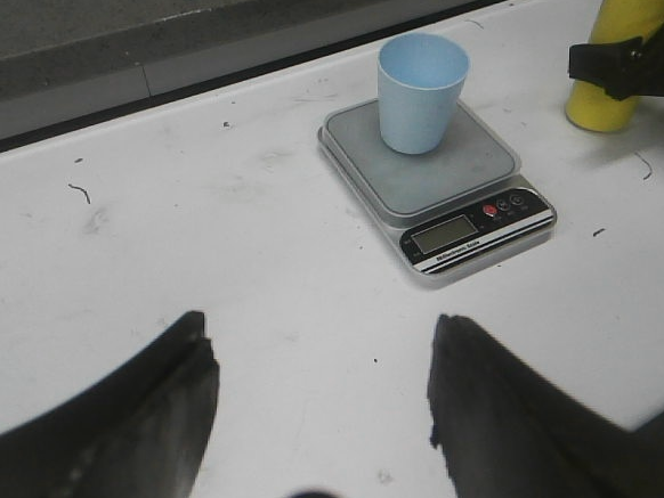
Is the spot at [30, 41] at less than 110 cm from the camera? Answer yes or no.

Yes

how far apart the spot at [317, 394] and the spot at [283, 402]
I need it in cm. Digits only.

2.5

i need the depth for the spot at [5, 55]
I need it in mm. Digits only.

482

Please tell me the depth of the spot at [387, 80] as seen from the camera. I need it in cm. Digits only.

43.6

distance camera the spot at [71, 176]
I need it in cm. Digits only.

52.9

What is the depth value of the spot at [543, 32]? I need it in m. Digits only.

0.690

